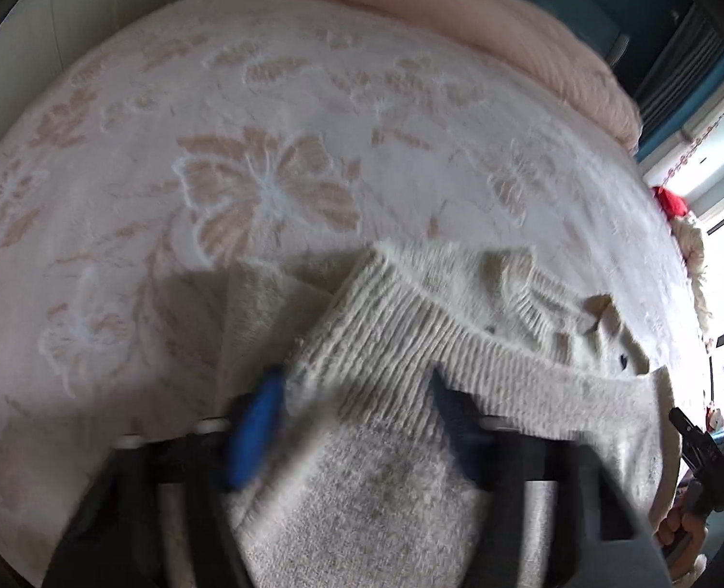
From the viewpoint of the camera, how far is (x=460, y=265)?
7.28 inches

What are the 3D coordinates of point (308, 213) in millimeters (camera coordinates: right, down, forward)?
(-33, -50, 178)

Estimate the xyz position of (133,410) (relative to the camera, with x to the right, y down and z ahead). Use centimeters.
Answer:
(-11.0, 5.7, 10.4)

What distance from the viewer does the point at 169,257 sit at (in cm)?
13.9

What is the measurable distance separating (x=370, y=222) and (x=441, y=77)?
32.9cm

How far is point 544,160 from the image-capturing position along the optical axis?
0.33 meters

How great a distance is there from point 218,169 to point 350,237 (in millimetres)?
101

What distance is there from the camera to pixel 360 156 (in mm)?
212

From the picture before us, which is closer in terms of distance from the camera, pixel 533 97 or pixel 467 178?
pixel 467 178

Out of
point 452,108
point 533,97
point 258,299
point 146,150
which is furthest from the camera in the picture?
point 533,97

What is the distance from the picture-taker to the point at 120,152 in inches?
5.76

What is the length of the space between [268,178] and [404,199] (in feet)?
0.32

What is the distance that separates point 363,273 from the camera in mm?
144

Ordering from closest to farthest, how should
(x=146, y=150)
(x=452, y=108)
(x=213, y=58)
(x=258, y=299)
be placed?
(x=258, y=299) → (x=146, y=150) → (x=213, y=58) → (x=452, y=108)

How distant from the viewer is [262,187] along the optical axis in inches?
6.87

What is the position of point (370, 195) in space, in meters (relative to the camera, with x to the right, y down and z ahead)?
(0.006, -0.068, 0.198)

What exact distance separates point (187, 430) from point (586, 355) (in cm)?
28.5

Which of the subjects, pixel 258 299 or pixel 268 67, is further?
pixel 268 67

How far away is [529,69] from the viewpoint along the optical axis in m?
0.56

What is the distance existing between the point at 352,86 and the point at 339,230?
191 millimetres

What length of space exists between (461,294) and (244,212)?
0.460ft

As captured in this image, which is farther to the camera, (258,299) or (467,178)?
(467,178)

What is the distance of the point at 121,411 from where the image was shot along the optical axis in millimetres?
101
